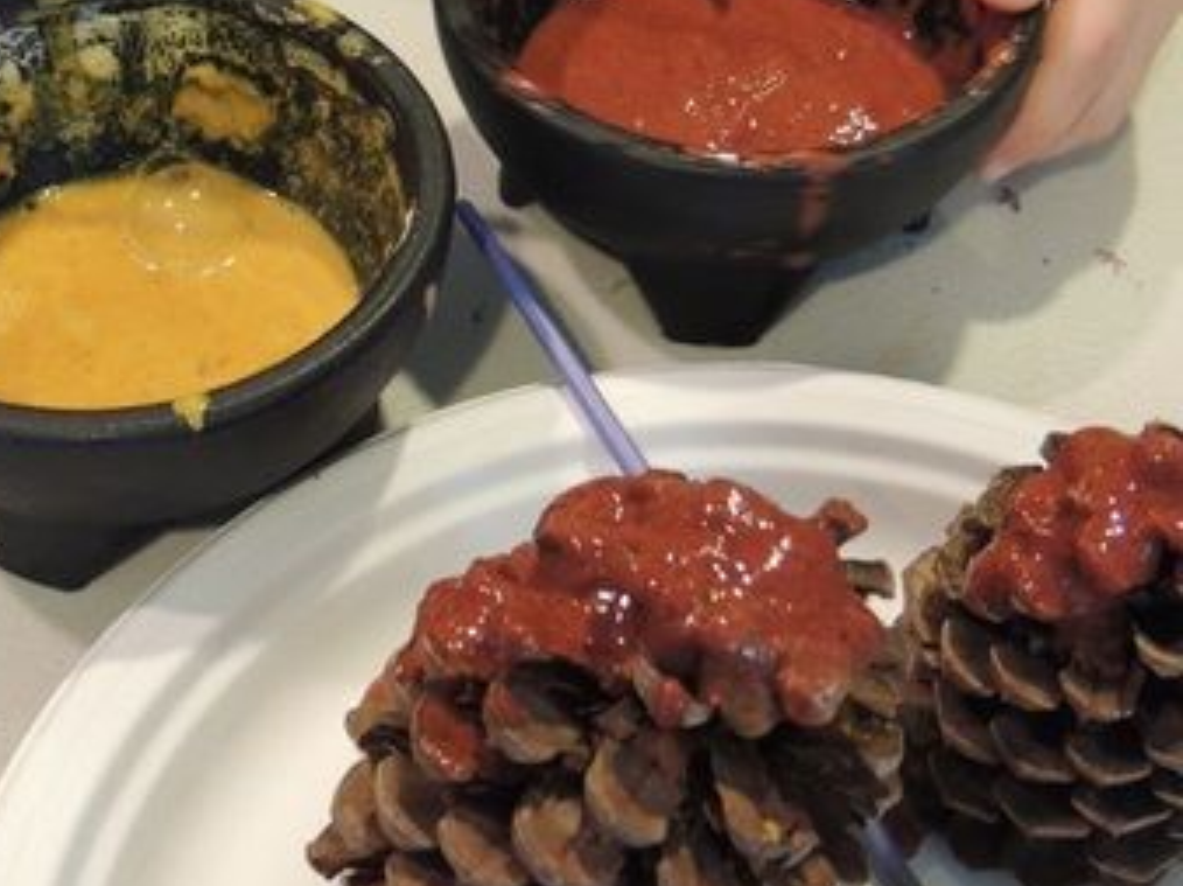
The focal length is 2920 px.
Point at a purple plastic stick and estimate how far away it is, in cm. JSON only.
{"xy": [554, 344], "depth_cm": 58.4}
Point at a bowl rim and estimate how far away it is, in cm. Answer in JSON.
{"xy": [663, 148], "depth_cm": 55.3}
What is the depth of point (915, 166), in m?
0.556
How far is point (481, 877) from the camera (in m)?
0.460
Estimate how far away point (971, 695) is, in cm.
50.4
